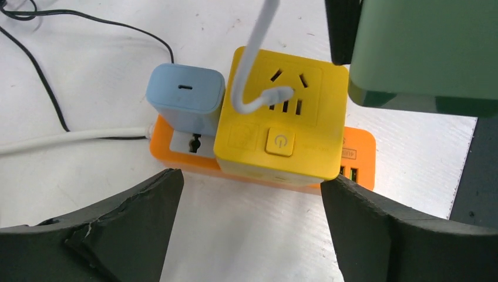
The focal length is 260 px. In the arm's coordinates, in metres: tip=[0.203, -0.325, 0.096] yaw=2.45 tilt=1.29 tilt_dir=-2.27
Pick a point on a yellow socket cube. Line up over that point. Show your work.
Yellow socket cube: pixel (282, 117)
Going straight down, the gripper lands at: (250, 174)
Gap right in the picture ≈ 0.015 m
Gap up in the picture ≈ 0.018 m
Picture right, in the arm's axes = (cos(yaw), sin(yaw)) = (cos(2.45), sin(2.45)) = (-0.770, 0.638)
Picture up, in the arm's axes = (-sin(yaw), cos(yaw)) = (-0.638, -0.770)
Move = gap right · picture right + gap up · picture up = 0.015 · (-0.770, 0.638) + 0.018 · (-0.638, -0.770) = (-0.023, -0.004) m
Goal = tip + move = (0.203, -0.325) + (-0.023, -0.004) = (0.180, -0.329) m
Length of the move = √((-0.023)² + (-0.004)²) = 0.023 m
Lined up already (within 0.02 m)? 0.023 ≥ 0.02, so no
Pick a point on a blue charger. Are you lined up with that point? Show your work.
Blue charger: pixel (187, 97)
Going straight down, the gripper lands at: (250, 174)
Gap right in the picture ≈ -0.034 m
Gap up in the picture ≈ 0.033 m
Picture right, in the arm's axes = (cos(yaw), sin(yaw)) = (cos(2.45), sin(2.45)) = (-0.770, 0.638)
Picture up, in the arm's axes = (-sin(yaw), cos(yaw)) = (-0.638, -0.770)
Move = gap right · picture right + gap up · picture up = -0.034 · (-0.770, 0.638) + 0.033 · (-0.638, -0.770) = (0.005, -0.047) m
Goal = tip + move = (0.203, -0.325) + (0.005, -0.047) = (0.208, -0.372) m
Length of the move = √(0.005² + (-0.047)²) = 0.047 m
Lined up (within 0.02 m)? 0.047 ≥ 0.02, so no
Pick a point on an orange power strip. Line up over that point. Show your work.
Orange power strip: pixel (359, 154)
Going straight down, the gripper lands at: (250, 174)
Gap right in the picture ≈ 0.076 m
Gap up in the picture ≈ 0.020 m
Picture right, in the arm's axes = (cos(yaw), sin(yaw)) = (cos(2.45), sin(2.45)) = (-0.770, 0.638)
Picture up, in the arm's axes = (-sin(yaw), cos(yaw)) = (-0.638, -0.770)
Move = gap right · picture right + gap up · picture up = 0.076 · (-0.770, 0.638) + 0.020 · (-0.638, -0.770) = (-0.071, 0.033) m
Goal = tip + move = (0.203, -0.325) + (-0.071, 0.033) = (0.132, -0.292) m
Length of the move = √((-0.071)² + 0.033²) = 0.078 m
Lined up already (within 0.02 m)? 0.078 ≥ 0.02, so no
